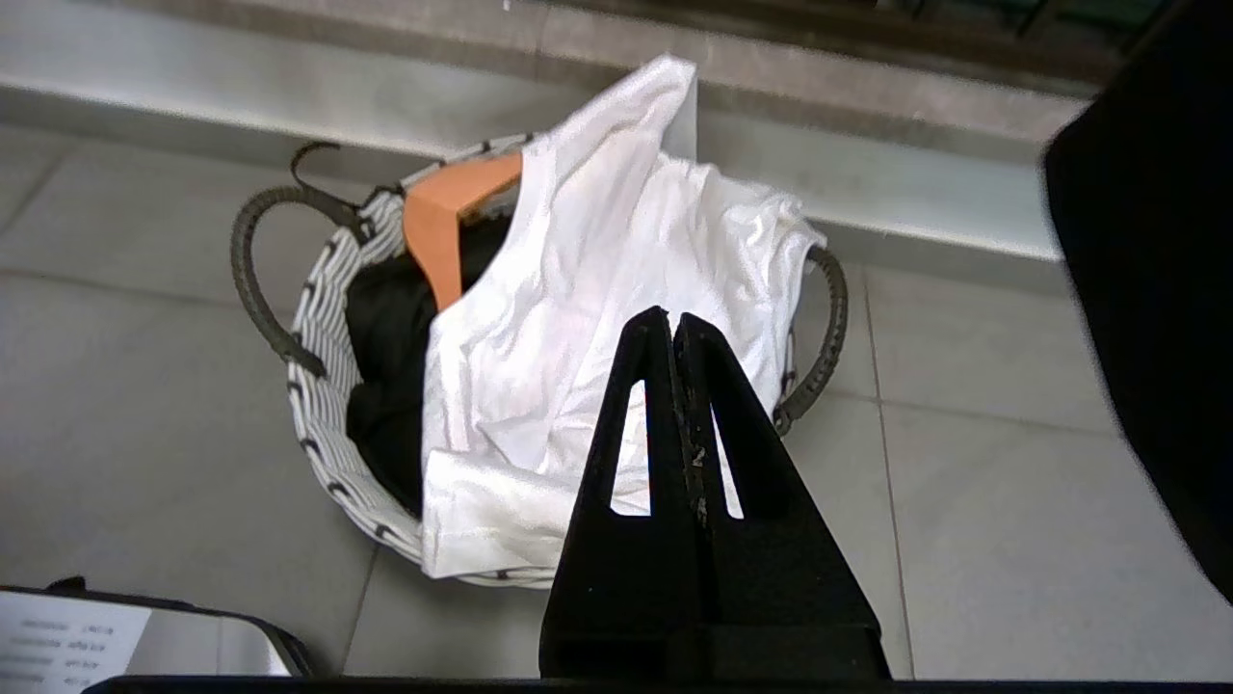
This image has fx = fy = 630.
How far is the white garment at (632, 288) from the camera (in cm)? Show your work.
Physical size ≈ 31.1 cm
Endpoints: (422, 441), (770, 189)
Size in the image = √((770 - 422)² + (441 - 189)²) = 430 px
Depth = focal length × physical size / size in the image = 630 × 31.1 / 430 = 45.6 cm
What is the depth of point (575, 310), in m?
0.450
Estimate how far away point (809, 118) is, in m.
0.716
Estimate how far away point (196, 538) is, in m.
0.644
